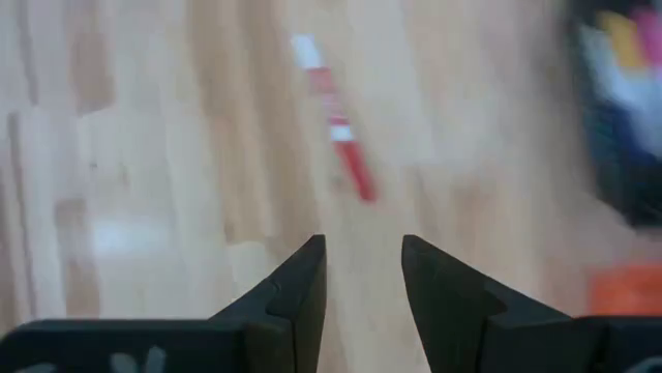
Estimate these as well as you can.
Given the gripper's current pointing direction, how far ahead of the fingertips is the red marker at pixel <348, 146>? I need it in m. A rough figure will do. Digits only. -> 0.15
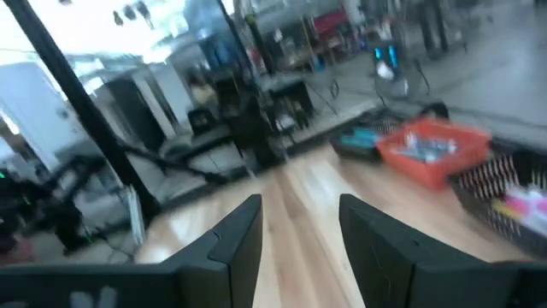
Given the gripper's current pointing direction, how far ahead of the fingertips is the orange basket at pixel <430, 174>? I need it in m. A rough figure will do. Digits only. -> 0.28
